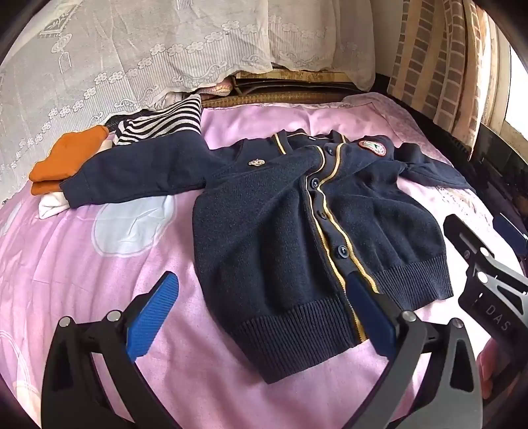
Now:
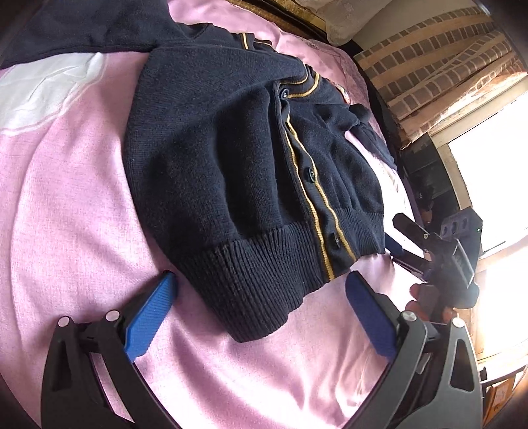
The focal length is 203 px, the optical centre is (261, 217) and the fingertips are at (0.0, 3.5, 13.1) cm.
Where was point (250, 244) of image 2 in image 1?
[278, 318]
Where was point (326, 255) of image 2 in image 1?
[357, 320]
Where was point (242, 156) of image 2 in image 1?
[273, 258]
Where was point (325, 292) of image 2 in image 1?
[360, 353]
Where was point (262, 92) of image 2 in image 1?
[289, 195]
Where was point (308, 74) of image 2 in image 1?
[326, 156]
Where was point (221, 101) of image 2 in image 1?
[254, 218]
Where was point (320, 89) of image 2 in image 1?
[345, 161]
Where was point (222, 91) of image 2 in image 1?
[249, 213]
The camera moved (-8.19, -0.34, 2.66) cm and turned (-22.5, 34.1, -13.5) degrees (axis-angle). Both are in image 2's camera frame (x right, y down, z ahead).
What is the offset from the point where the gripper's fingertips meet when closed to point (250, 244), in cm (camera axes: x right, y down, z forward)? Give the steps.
In image 1: (278, 318)
Lens distortion: small
Corrected for the turn = (278, 318) rotated by (22.5, -34.1, 13.5) degrees = (135, 224)
Shift in x = 135 − 250 = -115 px
Pixels from centre = 135 − 261 = -126 px
Depth = (focal length × move right − pixels from centre × move ahead) ÷ shift = (203 × (-8.19) − (-126) × 2.66) ÷ (-115) = (-1662.57 − (-335.16)) ÷ (-115) = -1327.41 ÷ (-115) = 11.5 cm
Right of the camera = (x − centre x) × depth ÷ focal length = (250 − 261) × 11.5 ÷ 203 = -0.6 cm
Down from the camera = (y − centre y) × depth ÷ focal length = (244 − 217) × 11.5 ÷ 203 = 1.5 cm
Offset = (right, down, depth) − fingertips = (-0.6, 1.5, 11.5) − (0.0, 3.5, 13.1) = (-0.6, -2.0, -1.6) cm
Would the fingertips close on that exact spot? no
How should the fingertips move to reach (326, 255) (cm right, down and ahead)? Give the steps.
In image 1: (357, 320)
Lens distortion: too large to triangulate
Depth ≈ 15.0 cm
Right of the camera ≈ 5.0 cm
Down from the camera ≈ 3.0 cm
Offset = (right, down, depth) − fingertips = (5.0, 3.0, 15.0) − (0.0, 3.5, 13.1) = (5.0, -0.5, 1.9) cm
Would the fingertips close on that exact spot? no
